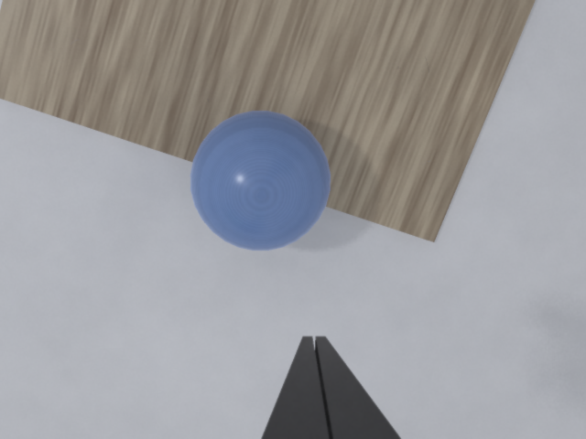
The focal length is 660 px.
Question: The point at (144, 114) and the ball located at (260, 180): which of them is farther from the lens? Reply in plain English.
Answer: When the point at (144, 114) and the ball located at (260, 180) are compared by camera distance, the farther is the point at (144, 114).

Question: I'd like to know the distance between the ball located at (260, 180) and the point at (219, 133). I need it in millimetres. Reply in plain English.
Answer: Measured in 3D, the distance from the ball located at (260, 180) to the point at (219, 133) is 33 millimetres.

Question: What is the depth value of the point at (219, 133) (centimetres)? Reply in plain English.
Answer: The point at (219, 133) lies at roughly 29.7 centimetres from the camera.

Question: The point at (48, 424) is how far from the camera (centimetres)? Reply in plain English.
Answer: The point at (48, 424) appears at a camera distance of 38.0 centimetres.

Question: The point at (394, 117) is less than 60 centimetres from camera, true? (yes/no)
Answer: Yes.

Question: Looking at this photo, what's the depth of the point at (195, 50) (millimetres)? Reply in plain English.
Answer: The point at (195, 50) is at a depth of 332 millimetres.

